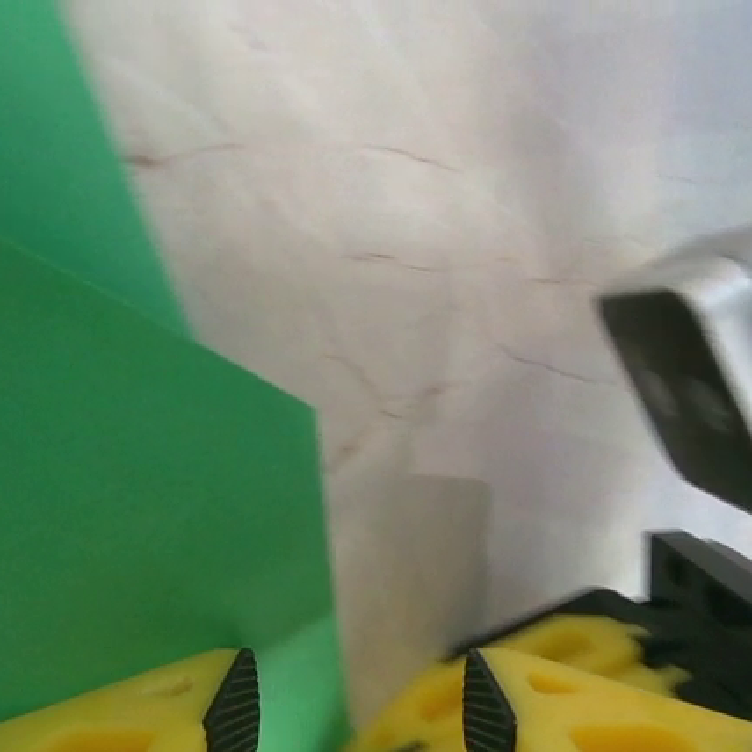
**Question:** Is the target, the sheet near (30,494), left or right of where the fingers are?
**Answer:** left

